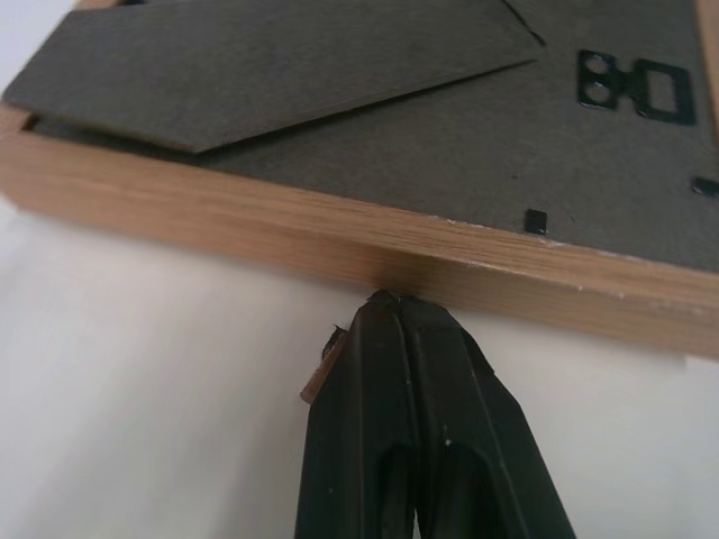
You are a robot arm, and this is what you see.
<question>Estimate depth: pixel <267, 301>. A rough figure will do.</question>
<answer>11 cm</answer>
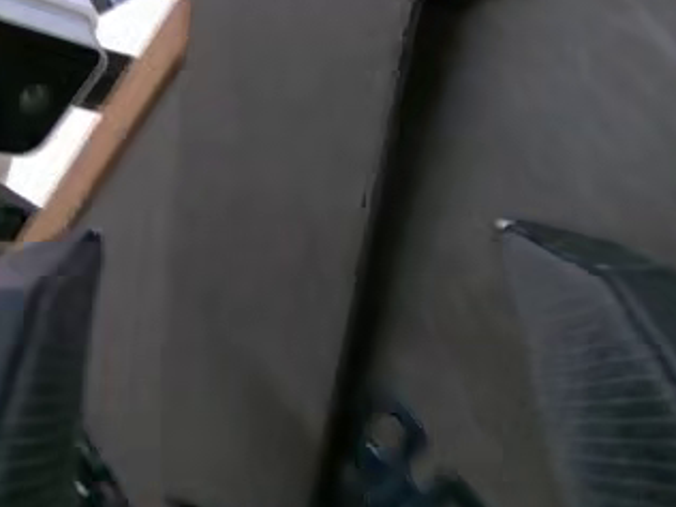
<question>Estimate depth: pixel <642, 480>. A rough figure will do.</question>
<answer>8 cm</answer>
